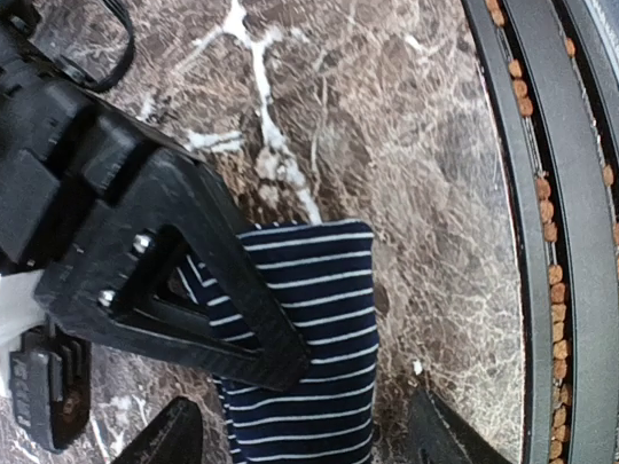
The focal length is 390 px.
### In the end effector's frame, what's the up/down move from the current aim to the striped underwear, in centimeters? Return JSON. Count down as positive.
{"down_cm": 2.6}

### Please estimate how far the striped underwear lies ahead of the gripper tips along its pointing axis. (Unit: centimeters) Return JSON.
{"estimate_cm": 1.2}

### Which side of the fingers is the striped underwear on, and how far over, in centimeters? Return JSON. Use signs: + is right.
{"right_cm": 0.2}

